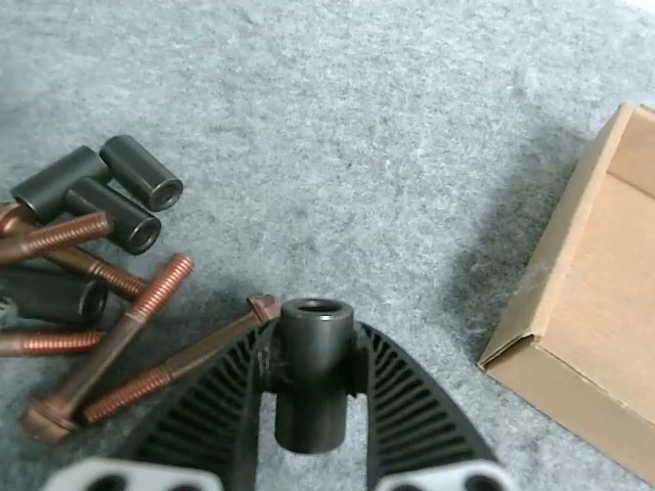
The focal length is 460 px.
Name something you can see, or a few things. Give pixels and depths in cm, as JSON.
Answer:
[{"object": "cardboard box", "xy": [604, 308], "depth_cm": 20.3}, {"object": "upright black sleeve", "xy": [312, 369], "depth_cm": 11.4}]

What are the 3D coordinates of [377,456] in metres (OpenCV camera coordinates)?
(0.007, 0.038, 0.082)

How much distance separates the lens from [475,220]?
0.219 m

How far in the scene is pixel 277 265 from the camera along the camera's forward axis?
189mm

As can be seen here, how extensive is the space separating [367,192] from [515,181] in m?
0.080

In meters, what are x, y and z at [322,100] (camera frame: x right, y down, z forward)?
(-0.009, -0.076, 0.243)

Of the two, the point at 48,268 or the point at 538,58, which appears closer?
the point at 48,268

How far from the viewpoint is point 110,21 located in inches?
9.68

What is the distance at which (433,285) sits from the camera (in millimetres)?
196

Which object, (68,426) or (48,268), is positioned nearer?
(68,426)

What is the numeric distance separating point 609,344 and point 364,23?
22.3 centimetres

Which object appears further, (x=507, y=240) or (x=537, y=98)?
(x=537, y=98)

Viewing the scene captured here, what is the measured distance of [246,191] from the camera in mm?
205

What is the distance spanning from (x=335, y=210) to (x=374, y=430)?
13.0 cm

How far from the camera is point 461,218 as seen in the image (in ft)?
0.715

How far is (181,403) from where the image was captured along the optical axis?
0.090 metres

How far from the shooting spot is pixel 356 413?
162 mm

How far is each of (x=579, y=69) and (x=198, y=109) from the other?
0.792ft
